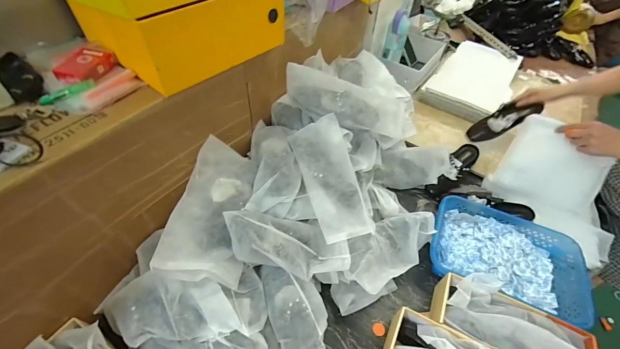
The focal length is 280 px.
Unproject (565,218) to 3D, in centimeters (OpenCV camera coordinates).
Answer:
(71.4, 12.3, 79.5)

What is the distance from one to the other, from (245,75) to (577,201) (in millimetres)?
931

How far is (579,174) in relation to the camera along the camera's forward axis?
0.752 metres

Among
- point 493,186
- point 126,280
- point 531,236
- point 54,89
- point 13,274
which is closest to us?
point 13,274

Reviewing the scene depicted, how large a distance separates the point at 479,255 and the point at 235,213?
0.606 metres

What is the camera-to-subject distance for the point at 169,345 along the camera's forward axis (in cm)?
53.0

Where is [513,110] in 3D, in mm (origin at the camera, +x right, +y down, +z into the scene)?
(659, -206, 920)

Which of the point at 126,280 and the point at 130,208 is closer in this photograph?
the point at 130,208

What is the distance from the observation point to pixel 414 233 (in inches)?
27.73

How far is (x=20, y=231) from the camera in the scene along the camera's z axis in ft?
1.335

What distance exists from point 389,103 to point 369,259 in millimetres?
424

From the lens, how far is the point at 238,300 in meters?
0.589

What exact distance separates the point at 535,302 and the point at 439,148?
1.518ft

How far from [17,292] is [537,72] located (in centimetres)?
201.7

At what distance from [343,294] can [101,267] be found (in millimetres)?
511

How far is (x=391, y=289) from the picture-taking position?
2.286ft

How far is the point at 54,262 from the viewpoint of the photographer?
0.485m

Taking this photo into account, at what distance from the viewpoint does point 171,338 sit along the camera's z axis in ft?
1.698

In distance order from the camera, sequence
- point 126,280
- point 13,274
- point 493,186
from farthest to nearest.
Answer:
point 493,186 → point 126,280 → point 13,274

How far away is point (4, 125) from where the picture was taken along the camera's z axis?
0.425m

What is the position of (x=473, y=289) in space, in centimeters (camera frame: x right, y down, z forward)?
(34.7, 24.4, 60.2)

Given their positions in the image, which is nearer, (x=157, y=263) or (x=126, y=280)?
(x=157, y=263)

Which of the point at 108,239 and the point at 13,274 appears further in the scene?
the point at 108,239
